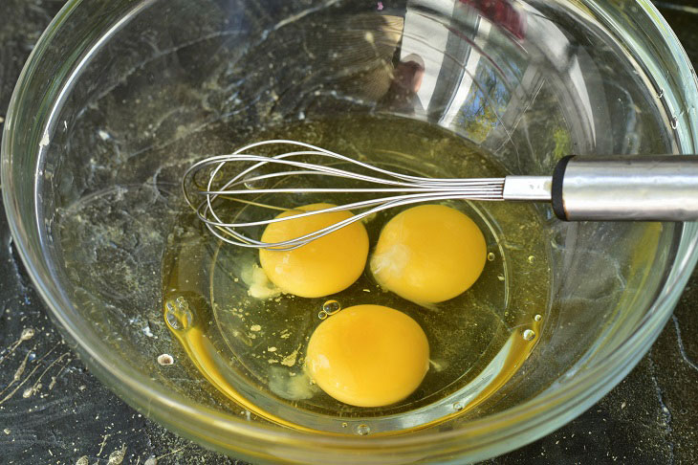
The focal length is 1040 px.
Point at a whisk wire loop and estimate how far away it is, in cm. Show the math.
Location: (299, 170)
Opposite edges: (185, 190), (503, 185)
Size in the image = √((503 - 185)² + (190 - 185)²) = 318 px
Physical size ≈ 11.6 cm
Distance from the camera = focal length · physical size / size in the image = 1040 · 11.6 / 318 = 37.9 cm
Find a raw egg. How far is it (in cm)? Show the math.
Location: (368, 356)
Opposite edges: (305, 358), (428, 354)
Size in the image = √((428 - 305)² + (358 - 354)²) = 123 px
Physical size ≈ 4.1 cm
Distance from the camera = focal length · physical size / size in the image = 1040 · 4.1 / 123 = 34.7 cm
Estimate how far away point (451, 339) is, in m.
0.364
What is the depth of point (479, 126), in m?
0.399
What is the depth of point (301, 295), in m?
0.369
